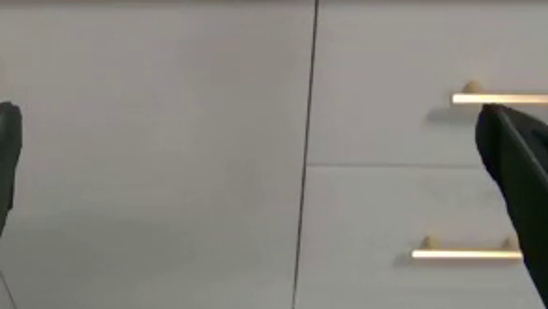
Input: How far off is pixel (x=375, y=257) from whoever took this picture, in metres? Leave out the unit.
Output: 0.709
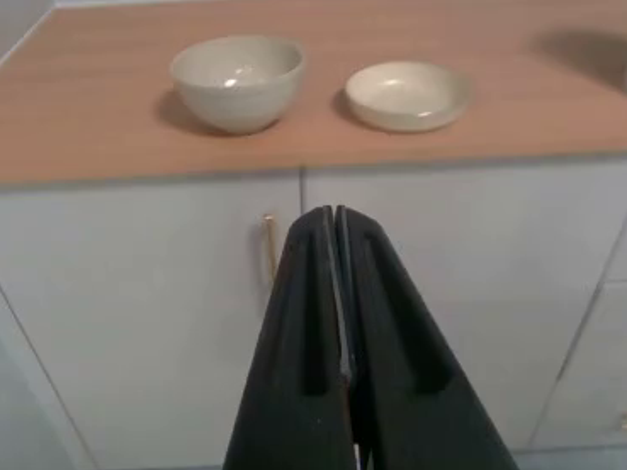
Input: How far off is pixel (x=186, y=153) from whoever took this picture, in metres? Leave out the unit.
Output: 0.599
